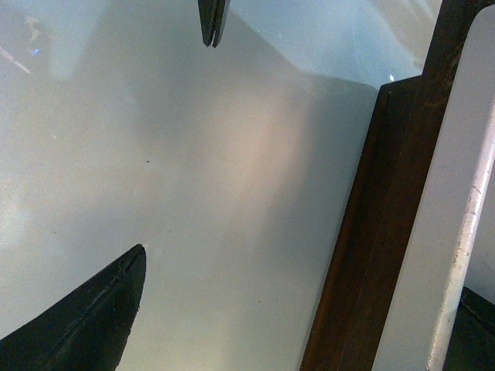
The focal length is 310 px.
gripper translation to the handle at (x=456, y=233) (cm; positive means right and down and forward):
(5, -2, -1)
